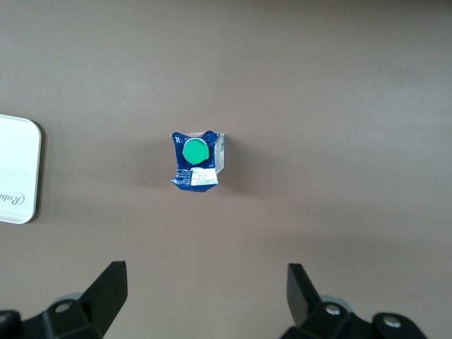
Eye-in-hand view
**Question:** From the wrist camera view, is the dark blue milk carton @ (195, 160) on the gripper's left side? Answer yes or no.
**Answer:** Yes

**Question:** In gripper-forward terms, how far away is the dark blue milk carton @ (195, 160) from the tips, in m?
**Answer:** 0.195

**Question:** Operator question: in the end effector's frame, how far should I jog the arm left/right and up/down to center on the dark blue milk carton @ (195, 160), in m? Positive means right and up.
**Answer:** [-0.028, 0.050]

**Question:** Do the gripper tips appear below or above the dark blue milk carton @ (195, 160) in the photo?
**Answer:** Below

